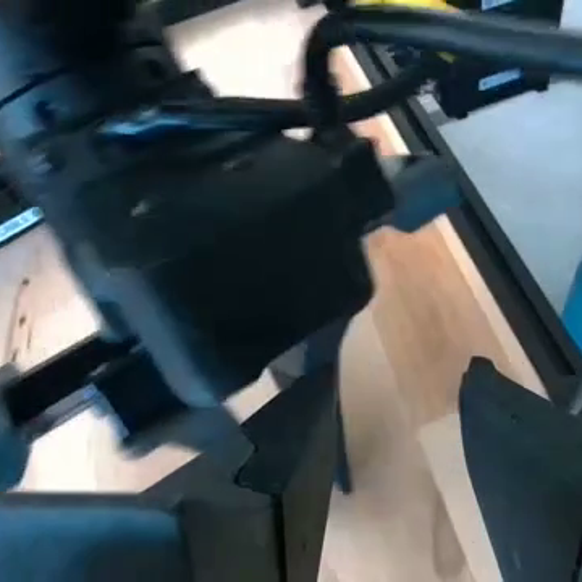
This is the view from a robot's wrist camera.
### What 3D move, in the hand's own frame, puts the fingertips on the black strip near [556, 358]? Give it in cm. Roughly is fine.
Right by 8cm, down by 4cm and forward by 10cm

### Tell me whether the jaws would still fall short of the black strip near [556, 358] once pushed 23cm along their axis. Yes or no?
No

